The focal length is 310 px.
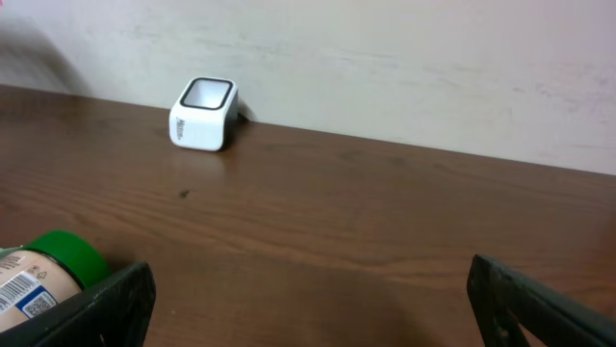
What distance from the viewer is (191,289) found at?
0.279m

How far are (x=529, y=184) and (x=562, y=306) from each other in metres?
0.546

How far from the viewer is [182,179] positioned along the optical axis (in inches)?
16.84

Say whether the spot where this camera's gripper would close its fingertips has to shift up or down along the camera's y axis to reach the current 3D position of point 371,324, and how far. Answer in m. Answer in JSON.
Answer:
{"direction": "down", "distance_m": 0.095}

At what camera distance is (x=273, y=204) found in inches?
15.66

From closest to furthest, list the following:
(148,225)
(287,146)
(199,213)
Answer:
(148,225) < (199,213) < (287,146)

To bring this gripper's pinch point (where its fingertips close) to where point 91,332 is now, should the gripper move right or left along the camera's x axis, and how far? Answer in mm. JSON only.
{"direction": "left", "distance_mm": 47}

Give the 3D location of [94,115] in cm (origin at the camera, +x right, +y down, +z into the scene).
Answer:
(-39.7, -10.7, 58.4)

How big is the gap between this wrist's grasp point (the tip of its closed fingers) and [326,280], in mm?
220

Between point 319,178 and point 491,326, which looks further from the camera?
point 319,178

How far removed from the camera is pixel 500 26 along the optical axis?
483mm

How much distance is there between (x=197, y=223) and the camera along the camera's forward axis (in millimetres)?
356

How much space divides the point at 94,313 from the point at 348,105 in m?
0.551

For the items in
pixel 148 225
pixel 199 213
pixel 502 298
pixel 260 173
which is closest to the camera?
pixel 502 298

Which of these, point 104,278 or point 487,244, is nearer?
point 104,278

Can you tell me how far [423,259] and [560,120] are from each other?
418 mm

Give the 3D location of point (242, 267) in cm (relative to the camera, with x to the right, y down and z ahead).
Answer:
(-6.2, 9.3, 30.6)

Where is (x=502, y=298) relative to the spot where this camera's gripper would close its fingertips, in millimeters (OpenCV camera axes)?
(51, -3, -16)

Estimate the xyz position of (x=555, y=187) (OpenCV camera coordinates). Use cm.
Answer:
(41.4, 2.5, 51.0)

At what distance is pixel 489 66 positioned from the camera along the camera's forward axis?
51.4cm

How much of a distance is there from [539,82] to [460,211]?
0.933 ft

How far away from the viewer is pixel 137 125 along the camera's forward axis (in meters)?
0.560

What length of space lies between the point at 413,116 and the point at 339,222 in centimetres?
29.7

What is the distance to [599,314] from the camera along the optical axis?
0.061m

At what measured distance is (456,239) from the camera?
0.373 meters

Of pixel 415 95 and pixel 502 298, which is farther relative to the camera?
pixel 415 95

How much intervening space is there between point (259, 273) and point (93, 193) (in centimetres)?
24.4
